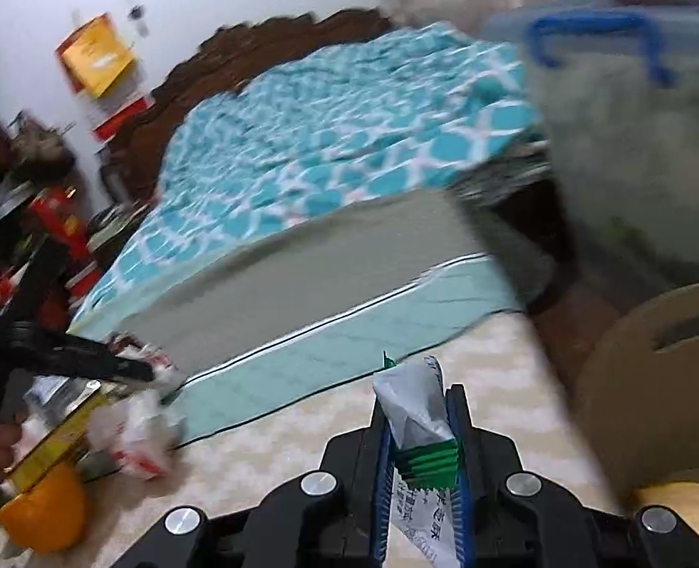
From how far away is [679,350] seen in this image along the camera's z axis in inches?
9.91

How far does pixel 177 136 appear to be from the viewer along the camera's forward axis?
1.941 meters

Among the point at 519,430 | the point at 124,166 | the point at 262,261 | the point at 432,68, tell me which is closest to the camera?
the point at 519,430

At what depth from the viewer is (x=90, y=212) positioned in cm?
223.3

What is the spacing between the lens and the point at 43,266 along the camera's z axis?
0.974 feet

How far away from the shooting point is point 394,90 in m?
1.256

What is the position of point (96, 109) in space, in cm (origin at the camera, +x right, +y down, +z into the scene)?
(-145.8, -96.7, 203.7)

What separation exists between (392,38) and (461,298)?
197.3 centimetres

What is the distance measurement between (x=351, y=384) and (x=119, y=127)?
2435 mm

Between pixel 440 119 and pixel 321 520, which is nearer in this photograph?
pixel 321 520

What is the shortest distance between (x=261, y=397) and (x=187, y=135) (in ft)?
6.327

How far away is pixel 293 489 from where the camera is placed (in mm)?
77

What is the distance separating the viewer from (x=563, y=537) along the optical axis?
5.6cm

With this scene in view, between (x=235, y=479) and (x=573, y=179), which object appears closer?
(x=235, y=479)

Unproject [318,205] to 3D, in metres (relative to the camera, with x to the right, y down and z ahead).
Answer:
(-0.045, -0.109, 0.609)

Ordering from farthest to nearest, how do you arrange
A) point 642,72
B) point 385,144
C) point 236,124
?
point 236,124, point 385,144, point 642,72

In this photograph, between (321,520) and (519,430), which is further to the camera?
(519,430)

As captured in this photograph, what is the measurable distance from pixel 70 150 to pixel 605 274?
254.5cm

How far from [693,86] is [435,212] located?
29.3 centimetres

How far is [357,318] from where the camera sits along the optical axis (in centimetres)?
35.8

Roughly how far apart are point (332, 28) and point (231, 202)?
164.9cm

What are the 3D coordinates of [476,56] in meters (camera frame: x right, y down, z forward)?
(0.306, -0.592, 0.992)

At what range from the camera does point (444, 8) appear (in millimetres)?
1657
